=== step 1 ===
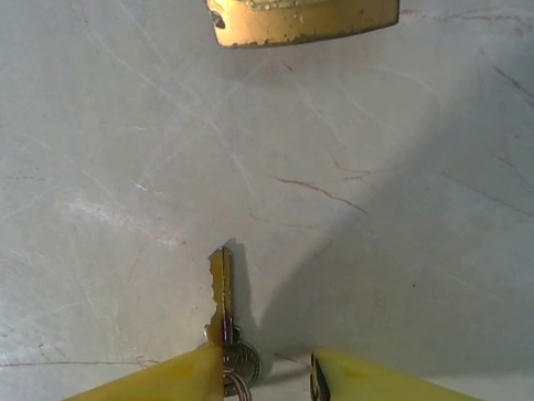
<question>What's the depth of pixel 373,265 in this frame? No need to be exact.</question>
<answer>9 cm</answer>
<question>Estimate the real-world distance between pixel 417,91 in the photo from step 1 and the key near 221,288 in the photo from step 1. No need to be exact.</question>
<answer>6 cm</answer>
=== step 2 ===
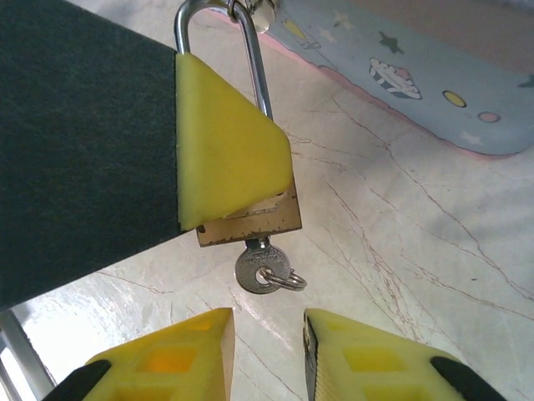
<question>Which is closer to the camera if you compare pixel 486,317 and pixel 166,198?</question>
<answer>Pixel 166,198</answer>
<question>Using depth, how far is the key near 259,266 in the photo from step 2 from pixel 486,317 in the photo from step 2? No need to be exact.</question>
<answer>7 cm</answer>
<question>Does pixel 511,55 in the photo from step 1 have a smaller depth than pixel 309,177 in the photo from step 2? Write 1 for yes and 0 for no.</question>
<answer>1</answer>
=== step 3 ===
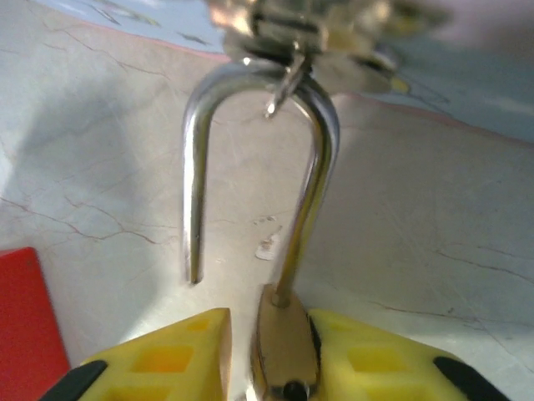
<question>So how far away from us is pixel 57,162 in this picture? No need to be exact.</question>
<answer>11 cm</answer>
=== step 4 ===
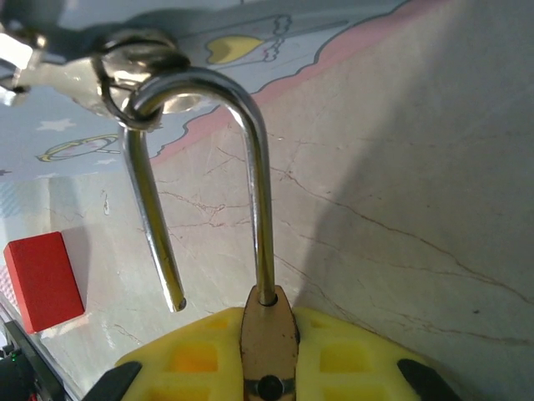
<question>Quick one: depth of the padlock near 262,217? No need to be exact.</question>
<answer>7 cm</answer>
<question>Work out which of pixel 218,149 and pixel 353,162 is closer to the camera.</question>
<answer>Pixel 353,162</answer>
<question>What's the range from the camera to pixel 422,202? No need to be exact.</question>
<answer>7 cm</answer>
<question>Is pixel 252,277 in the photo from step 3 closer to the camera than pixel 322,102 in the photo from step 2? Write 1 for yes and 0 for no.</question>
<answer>1</answer>
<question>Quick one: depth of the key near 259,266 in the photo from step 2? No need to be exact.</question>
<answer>9 cm</answer>
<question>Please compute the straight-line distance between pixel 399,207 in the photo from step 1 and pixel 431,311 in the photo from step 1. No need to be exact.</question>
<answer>2 cm</answer>
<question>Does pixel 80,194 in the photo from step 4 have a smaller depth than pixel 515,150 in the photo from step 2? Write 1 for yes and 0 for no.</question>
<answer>0</answer>
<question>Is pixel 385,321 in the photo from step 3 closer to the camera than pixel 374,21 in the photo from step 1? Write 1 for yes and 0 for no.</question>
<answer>0</answer>
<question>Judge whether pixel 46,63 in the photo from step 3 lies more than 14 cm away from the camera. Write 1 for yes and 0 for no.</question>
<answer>0</answer>
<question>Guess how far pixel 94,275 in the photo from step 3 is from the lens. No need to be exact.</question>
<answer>11 cm</answer>
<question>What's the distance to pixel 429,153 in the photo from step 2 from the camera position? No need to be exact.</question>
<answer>11 cm</answer>
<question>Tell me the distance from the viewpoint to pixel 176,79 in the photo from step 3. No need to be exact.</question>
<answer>9 cm</answer>
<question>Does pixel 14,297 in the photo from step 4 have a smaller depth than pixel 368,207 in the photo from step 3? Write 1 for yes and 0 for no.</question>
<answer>0</answer>
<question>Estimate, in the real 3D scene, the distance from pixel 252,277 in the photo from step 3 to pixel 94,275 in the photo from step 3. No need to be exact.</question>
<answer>6 cm</answer>
